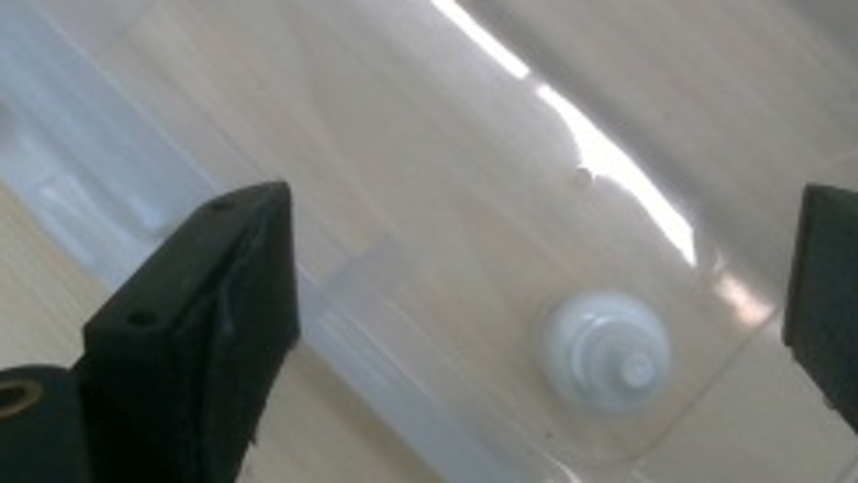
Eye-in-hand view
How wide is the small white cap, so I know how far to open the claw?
approx. 1.5 inches
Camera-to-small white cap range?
approx. 9.2 inches
